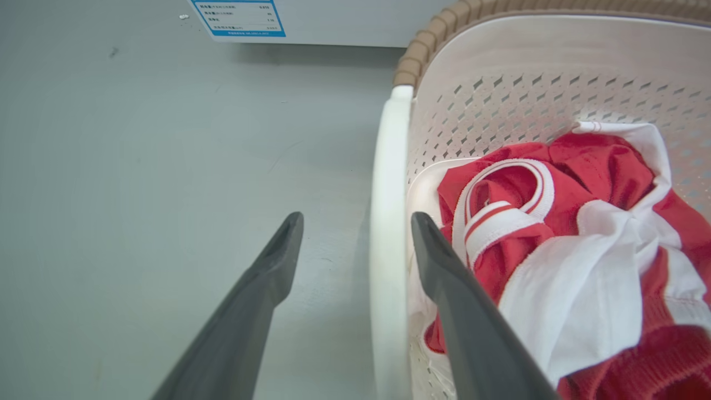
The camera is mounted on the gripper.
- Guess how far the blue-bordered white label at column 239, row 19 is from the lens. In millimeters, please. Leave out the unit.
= 225
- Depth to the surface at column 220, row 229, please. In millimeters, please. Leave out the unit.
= 247
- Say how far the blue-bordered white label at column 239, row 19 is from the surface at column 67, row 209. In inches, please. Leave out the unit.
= 9.8
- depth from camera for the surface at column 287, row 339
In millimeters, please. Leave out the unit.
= 225
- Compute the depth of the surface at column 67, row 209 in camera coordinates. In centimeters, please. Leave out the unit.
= 25.0
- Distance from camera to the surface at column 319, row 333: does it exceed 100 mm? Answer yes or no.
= Yes.
